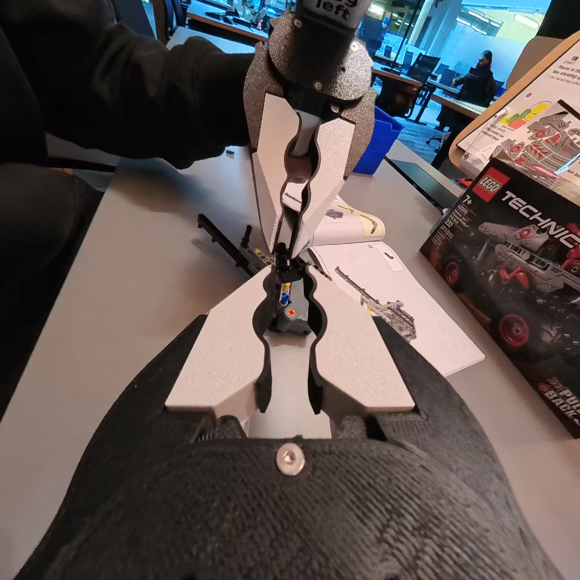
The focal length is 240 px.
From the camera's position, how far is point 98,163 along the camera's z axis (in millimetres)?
407

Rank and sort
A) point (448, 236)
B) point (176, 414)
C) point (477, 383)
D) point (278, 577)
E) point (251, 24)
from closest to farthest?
point (278, 577), point (176, 414), point (477, 383), point (448, 236), point (251, 24)

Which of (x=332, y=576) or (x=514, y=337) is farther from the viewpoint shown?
(x=514, y=337)

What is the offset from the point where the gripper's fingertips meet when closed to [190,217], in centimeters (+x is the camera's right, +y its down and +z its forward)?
(-12.5, -7.5, 15.1)

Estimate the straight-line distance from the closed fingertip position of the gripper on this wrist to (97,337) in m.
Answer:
0.158

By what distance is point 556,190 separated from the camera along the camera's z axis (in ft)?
0.773

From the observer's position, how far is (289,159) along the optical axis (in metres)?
0.205

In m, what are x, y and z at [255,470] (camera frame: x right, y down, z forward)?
(-0.007, 0.036, 0.048)

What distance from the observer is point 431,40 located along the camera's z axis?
492.0 cm

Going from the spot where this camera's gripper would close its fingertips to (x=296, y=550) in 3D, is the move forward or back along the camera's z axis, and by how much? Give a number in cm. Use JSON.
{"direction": "back", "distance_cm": 11.4}

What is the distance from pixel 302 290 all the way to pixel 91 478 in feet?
0.605

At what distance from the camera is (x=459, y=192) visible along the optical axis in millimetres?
618

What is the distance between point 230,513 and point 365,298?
0.257m

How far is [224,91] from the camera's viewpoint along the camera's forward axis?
238 millimetres

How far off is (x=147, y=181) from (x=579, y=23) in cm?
214.3

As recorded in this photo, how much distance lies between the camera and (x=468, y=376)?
241 mm

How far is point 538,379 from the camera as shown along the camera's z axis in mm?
245

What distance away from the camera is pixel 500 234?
0.274m

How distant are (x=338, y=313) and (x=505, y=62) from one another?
716.5 centimetres

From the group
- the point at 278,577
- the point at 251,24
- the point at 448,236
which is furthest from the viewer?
the point at 251,24

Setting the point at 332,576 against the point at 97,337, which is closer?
the point at 332,576

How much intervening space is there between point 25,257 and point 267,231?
0.646ft

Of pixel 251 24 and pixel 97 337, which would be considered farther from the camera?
pixel 251 24

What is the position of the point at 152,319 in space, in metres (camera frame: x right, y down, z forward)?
(-0.116, 0.025, 0.205)

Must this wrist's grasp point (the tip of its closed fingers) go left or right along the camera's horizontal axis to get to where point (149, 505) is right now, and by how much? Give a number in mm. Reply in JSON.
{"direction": "left", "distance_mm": 25}

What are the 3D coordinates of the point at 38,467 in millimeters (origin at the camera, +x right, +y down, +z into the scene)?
(-138, 97, 133)

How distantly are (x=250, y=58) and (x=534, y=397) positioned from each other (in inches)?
16.87
